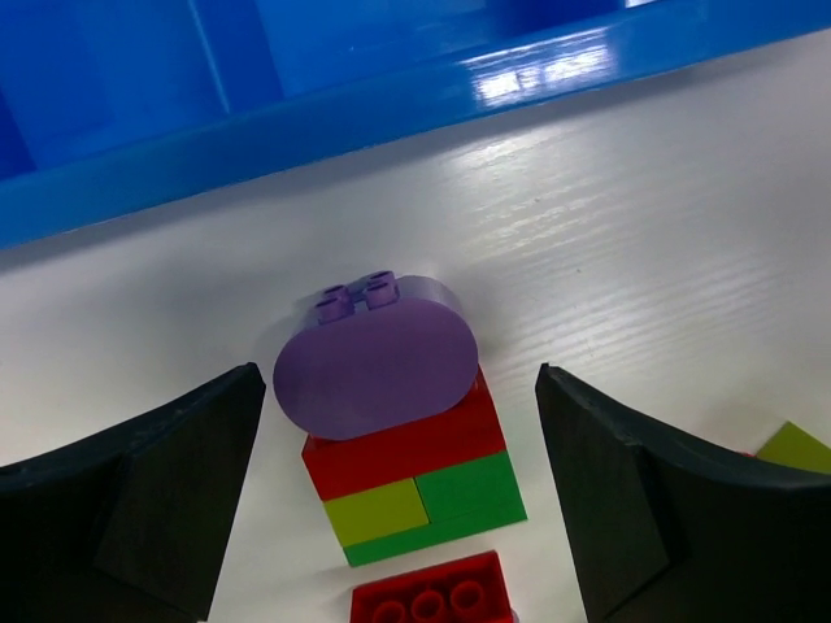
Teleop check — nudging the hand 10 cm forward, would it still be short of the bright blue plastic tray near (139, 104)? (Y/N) N
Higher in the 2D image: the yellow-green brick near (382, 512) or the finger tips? The finger tips are higher in the 2D image.
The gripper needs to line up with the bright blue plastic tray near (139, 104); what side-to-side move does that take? 7.9 cm to the left or so.
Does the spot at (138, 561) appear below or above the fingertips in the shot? In the shot, the spot at (138, 561) is below the fingertips.
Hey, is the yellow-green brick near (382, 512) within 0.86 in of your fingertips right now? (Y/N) N
